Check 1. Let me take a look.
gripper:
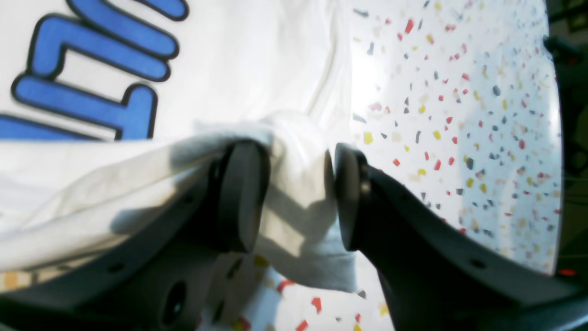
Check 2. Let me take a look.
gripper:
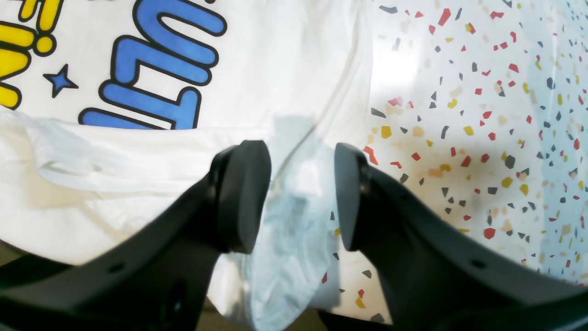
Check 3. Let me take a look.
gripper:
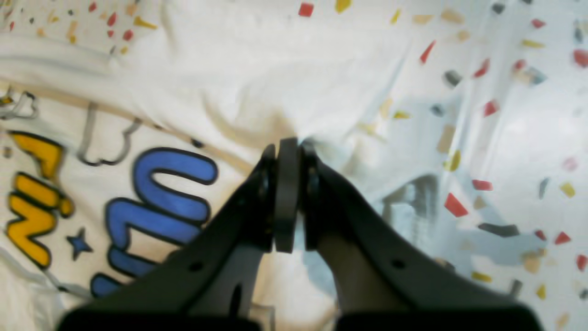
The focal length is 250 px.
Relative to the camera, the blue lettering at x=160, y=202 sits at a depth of 18.4 centimetres.
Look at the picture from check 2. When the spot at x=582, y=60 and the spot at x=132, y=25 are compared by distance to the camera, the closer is the spot at x=132, y=25.
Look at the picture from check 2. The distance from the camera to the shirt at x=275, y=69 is 23.1 centimetres.
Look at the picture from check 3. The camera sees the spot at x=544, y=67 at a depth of 13.2 centimetres.
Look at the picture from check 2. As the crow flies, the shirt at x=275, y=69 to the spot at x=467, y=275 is 21.8 centimetres.
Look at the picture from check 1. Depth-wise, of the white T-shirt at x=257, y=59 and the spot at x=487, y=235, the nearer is the white T-shirt at x=257, y=59.
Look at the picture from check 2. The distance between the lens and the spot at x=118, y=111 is 20.5 centimetres.
